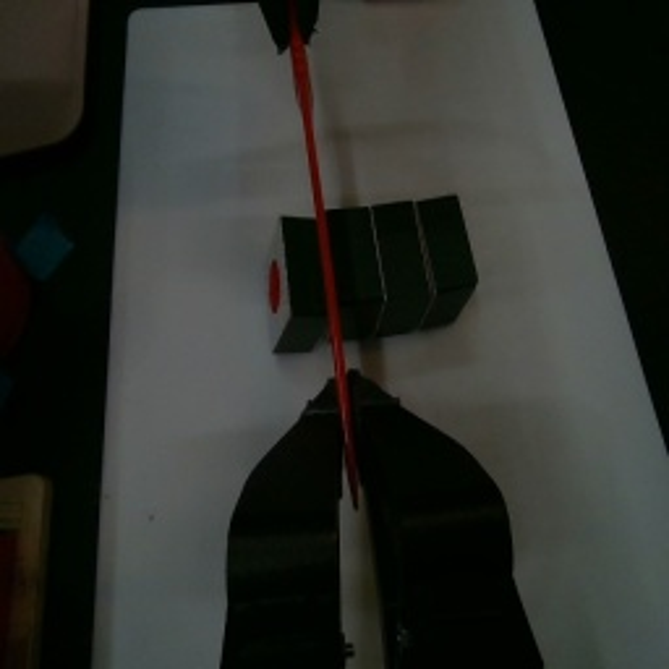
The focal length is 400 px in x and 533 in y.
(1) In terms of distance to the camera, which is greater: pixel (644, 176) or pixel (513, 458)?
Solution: pixel (644, 176)
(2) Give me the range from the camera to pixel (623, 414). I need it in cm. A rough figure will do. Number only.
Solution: 19
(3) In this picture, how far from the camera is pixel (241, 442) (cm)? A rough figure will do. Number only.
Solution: 18
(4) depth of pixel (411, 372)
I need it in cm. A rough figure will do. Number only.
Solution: 19
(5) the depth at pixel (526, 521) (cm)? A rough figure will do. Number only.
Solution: 18
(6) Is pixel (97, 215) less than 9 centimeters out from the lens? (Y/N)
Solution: N
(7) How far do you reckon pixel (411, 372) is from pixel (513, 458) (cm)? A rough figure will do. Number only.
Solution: 5
